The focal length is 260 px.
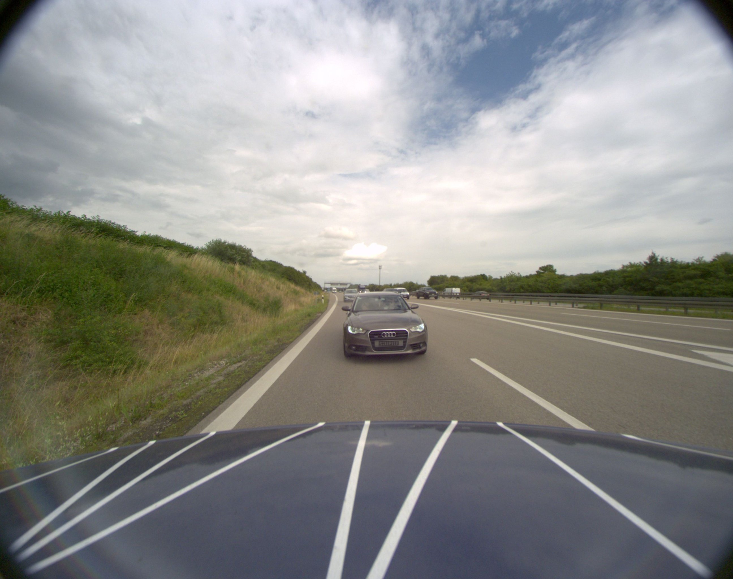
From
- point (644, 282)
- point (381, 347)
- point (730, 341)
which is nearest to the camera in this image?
point (381, 347)

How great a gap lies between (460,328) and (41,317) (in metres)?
12.4

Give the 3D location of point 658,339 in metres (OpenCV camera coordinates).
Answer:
(8.46, 1.37, 7.50)

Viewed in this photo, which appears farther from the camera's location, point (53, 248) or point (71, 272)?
point (53, 248)

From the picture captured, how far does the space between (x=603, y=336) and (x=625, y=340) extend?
0.68m

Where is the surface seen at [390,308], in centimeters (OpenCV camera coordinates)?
(66, 46, 754)

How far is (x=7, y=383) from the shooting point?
4.58 m

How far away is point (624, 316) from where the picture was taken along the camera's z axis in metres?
13.8

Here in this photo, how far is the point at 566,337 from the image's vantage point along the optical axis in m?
8.02

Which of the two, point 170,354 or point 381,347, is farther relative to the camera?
point 170,354

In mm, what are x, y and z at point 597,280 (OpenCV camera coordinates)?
(32454, -1756, 36422)

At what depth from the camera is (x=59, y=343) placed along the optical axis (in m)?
5.71

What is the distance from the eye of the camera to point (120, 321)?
24.8 feet

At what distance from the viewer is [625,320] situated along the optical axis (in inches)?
463

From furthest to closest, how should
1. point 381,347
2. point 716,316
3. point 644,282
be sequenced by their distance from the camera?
point 644,282
point 716,316
point 381,347

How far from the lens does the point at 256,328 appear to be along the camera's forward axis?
43.3 feet

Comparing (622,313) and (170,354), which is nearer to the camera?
(170,354)

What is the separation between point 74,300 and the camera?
689cm

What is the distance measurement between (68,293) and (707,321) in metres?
23.7

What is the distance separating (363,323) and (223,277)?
1845 cm

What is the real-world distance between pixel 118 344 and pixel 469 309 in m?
18.6

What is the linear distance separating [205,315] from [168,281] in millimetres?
4294

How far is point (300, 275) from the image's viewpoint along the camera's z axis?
6144cm
